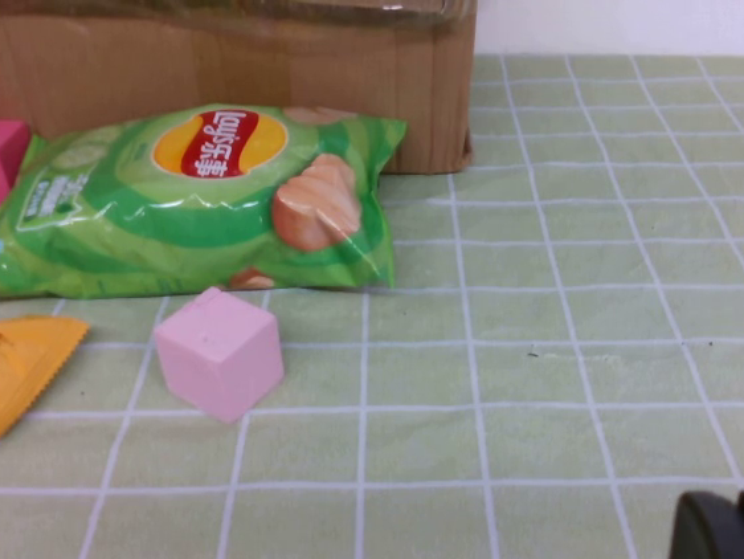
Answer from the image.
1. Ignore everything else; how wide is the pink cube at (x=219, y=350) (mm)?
55 millimeters
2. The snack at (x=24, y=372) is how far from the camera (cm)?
33.3 centimeters
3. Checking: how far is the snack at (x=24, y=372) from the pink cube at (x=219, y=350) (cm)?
8.5 centimeters
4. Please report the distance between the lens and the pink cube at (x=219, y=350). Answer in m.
0.317 meters
